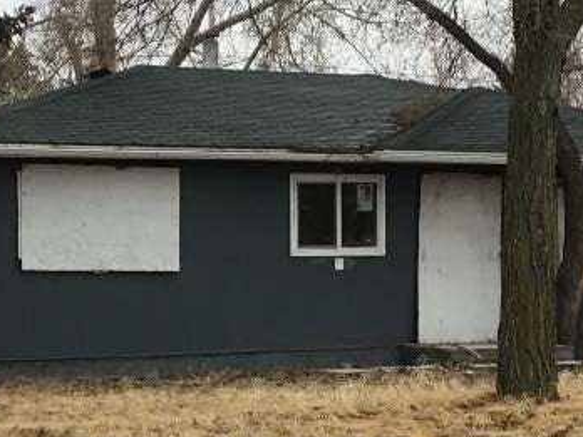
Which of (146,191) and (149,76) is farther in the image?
(149,76)

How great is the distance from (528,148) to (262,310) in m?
5.77

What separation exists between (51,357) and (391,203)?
445cm

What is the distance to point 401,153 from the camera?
15.5m

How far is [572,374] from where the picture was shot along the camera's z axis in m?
14.0

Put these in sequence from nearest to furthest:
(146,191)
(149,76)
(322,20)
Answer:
(146,191) → (149,76) → (322,20)

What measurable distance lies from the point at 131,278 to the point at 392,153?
3.30 m

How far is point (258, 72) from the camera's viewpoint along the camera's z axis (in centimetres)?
1922

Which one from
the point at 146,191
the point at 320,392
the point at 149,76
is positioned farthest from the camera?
the point at 149,76

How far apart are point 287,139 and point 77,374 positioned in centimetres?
357

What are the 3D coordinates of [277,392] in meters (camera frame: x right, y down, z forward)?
(-0.13, 1.64, 12.74)

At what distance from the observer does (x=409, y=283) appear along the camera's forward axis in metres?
16.3

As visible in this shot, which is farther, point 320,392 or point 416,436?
point 320,392

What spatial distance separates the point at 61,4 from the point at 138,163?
12877 mm

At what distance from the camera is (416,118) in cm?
1712

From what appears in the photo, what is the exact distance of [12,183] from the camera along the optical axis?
1454 cm

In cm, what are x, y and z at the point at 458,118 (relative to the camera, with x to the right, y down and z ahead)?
(216, -130, 1751)

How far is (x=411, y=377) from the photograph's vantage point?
46.4ft

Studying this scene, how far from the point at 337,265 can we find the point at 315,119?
2.01 metres

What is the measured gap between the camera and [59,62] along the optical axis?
3051cm

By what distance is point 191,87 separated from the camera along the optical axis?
17632 millimetres

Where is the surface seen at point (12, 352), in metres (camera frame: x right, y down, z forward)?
(-2.99, 1.44, 14.49)

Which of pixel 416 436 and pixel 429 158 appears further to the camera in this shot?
pixel 429 158
